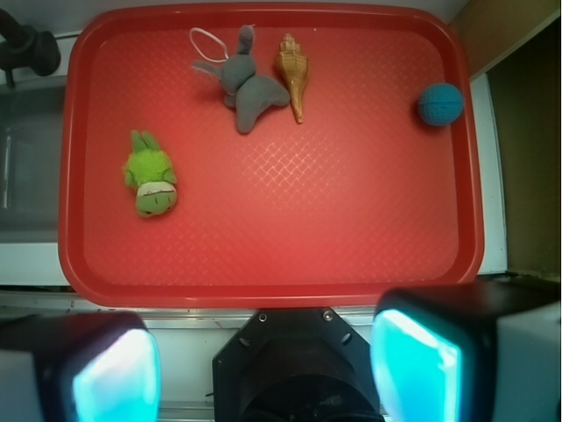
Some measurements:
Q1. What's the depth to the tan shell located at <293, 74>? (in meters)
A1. 0.266

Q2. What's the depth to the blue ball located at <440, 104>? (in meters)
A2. 0.249

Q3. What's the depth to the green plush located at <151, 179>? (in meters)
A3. 0.248

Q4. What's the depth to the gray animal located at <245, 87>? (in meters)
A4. 0.252

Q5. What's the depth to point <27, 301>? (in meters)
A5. 0.269

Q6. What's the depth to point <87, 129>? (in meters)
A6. 0.276

